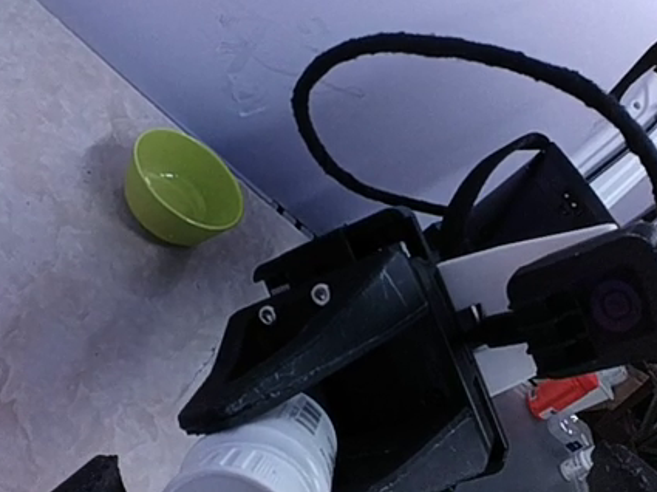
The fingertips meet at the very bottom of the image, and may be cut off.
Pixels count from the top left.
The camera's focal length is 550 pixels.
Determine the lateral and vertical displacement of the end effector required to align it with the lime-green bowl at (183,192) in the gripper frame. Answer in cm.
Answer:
15.5 centimeters left, 10.8 centimeters down
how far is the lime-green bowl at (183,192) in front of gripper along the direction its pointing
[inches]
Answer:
15.3 inches
